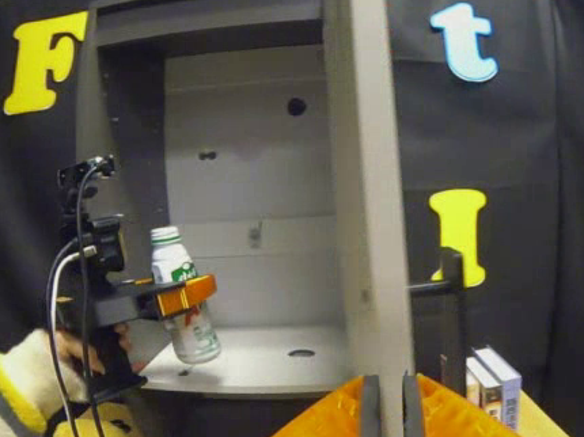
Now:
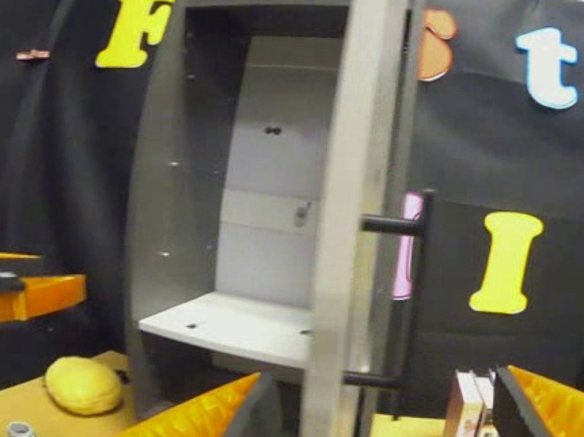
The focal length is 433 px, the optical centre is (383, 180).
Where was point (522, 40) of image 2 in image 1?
[435, 19]
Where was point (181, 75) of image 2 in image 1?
[105, 114]
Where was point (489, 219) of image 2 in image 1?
[434, 199]
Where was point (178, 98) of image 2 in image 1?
[107, 138]
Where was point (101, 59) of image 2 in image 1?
[9, 105]
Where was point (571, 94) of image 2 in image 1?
[490, 65]
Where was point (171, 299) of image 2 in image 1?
[155, 346]
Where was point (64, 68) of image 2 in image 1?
out of view
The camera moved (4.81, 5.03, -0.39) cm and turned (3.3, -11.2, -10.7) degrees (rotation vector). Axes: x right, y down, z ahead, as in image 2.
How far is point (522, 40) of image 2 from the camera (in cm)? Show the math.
Same point in image 1: (435, 19)
Lens distortion: too large to triangulate
Depth by eye ≈ 97.4 cm
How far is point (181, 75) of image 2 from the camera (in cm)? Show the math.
Same point in image 1: (105, 114)
Lens distortion: too large to triangulate
Depth by eye ≈ 60.0 cm
